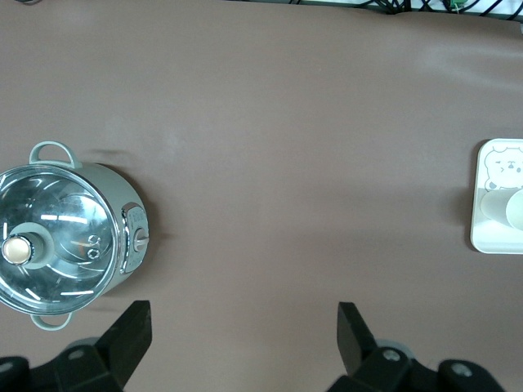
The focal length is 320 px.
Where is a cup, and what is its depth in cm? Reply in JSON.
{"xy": [502, 204], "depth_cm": 54.5}
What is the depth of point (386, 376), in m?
0.094
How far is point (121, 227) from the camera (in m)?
0.501
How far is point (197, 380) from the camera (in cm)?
65.1
